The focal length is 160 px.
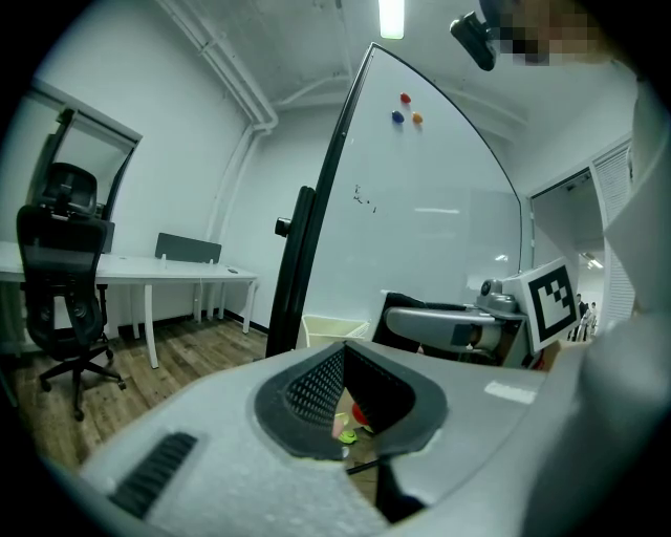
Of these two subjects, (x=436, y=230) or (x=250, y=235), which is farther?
(x=250, y=235)

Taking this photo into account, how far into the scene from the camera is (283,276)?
19.1 cm

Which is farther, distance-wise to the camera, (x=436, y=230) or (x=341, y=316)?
(x=436, y=230)

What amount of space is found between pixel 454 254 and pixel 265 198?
2.076 metres

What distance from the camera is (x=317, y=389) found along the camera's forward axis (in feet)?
0.230

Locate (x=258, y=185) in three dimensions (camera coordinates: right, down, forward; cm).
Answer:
(-106.1, -106.2, 182.0)

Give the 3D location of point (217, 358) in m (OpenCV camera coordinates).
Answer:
(-1.116, 0.850, 1.121)

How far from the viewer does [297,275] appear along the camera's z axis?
0.200 metres

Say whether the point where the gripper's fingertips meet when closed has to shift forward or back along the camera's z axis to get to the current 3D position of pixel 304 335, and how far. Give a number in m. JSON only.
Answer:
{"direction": "forward", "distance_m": 0.055}

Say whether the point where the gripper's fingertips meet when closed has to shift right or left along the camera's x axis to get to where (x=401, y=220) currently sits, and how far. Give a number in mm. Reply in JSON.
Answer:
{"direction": "right", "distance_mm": 99}

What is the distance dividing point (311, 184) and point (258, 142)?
3.950ft

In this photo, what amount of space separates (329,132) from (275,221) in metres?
1.385

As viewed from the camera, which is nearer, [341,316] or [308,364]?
[308,364]

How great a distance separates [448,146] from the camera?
0.310 m

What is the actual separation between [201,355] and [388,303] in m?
1.752

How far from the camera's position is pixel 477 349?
9.9 centimetres

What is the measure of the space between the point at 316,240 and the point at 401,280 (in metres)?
0.163

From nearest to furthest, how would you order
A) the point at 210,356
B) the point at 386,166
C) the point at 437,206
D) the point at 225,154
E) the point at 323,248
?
the point at 323,248, the point at 386,166, the point at 437,206, the point at 210,356, the point at 225,154

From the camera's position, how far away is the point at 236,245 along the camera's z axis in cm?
185.5

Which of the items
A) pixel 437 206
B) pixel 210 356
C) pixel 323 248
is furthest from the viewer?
pixel 210 356

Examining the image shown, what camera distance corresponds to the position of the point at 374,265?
9.70 inches

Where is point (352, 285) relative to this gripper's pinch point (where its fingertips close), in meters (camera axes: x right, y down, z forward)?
(0.012, -0.023, 0.126)

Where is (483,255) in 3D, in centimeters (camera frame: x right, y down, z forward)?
(42.0, -3.0, 36.6)

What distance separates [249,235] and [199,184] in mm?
868

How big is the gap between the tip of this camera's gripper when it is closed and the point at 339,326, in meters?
0.123

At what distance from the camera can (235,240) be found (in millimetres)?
1855

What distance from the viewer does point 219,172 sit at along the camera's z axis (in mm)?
1552
